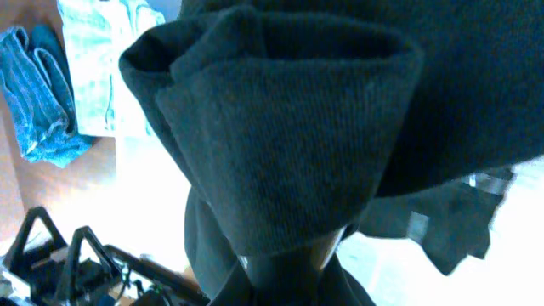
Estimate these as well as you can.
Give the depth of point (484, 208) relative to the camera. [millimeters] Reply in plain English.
Along the camera's viewing axis, point (484, 208) is 217 millimeters out.
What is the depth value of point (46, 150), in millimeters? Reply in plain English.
The distance between the lens and point (46, 150) is 546 millimeters.
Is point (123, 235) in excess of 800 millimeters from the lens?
Nope
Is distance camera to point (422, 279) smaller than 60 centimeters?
Yep
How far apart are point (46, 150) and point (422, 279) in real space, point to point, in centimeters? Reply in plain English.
As the crow flies, point (46, 150) to point (422, 279) is 68.2 centimeters.
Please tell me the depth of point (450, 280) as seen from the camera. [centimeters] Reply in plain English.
The range from the camera to point (450, 280) is 31.0 centimeters.
